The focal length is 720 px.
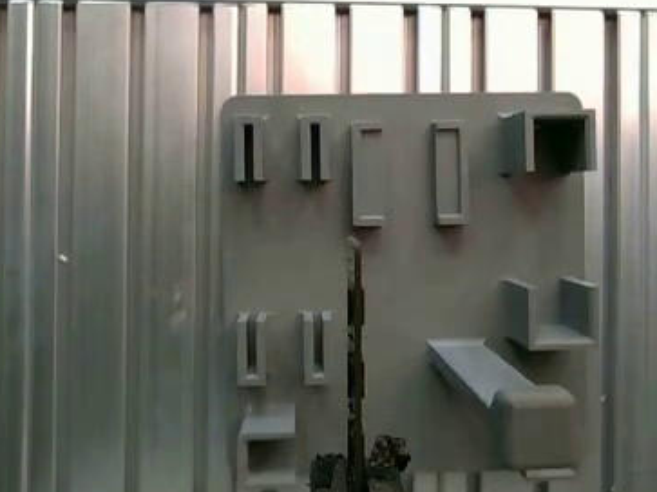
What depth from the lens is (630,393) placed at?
16.95 inches

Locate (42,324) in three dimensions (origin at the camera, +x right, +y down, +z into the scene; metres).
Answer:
(-0.164, 0.045, 0.409)

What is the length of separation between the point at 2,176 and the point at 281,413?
20.7 centimetres

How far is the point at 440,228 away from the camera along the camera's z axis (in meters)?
0.411

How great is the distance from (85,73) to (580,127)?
0.905 feet

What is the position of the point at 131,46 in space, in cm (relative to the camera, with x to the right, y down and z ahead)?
(-11.4, -11.5, 40.3)

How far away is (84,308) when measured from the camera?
410 millimetres

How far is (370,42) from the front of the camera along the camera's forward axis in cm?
40.8

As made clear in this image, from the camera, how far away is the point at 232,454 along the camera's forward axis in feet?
1.378

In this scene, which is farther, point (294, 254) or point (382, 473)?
point (294, 254)

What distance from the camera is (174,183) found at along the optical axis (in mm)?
407

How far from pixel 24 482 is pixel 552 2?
41.3cm

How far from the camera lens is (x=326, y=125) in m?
0.383

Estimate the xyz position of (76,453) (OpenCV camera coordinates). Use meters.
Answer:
(-0.144, 0.118, 0.416)

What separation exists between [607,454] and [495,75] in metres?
0.231

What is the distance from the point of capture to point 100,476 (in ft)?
1.371

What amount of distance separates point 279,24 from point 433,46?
0.296 ft

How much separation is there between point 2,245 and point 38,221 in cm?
2.5

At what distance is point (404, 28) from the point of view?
41.3 centimetres

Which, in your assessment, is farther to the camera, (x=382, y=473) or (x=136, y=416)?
(x=136, y=416)
